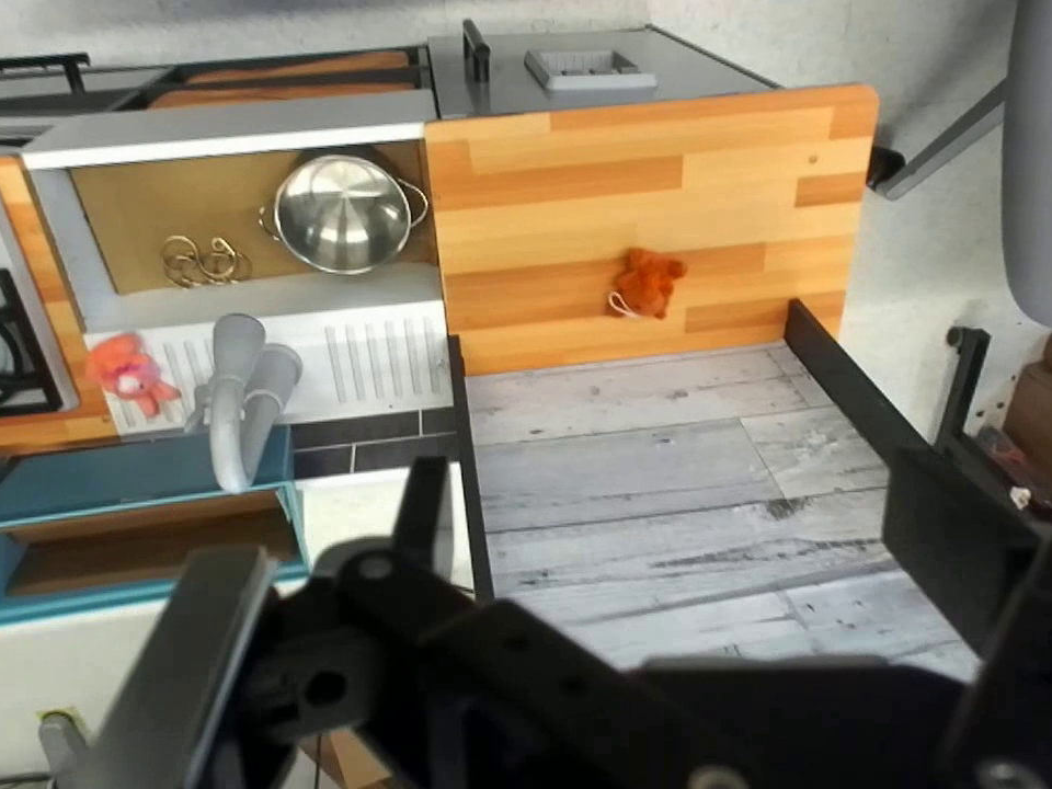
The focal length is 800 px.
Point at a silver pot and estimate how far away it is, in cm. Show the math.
Pixel: (339, 217)
Edges: (289, 175), (399, 251)
Span in the image = sqrt((399 - 289)^2 + (251 - 175)^2) = 134 px
Real span ≈ 11.7 cm
Distance = focal length * real span / span in the image = 800 * 11.7 / 134 = 69.9 cm
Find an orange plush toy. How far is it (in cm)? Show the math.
Pixel: (641, 294)
Edges: (632, 316), (661, 255)
Span in the image = sqrt((661 - 632)^2 + (316 - 255)^2) = 68 px
Real span ≈ 6.3 cm
Distance = focal length * real span / span in the image = 800 * 6.3 / 68 = 74.1 cm
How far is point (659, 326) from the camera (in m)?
0.780
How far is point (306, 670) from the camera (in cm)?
11.0
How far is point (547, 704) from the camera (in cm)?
8.1
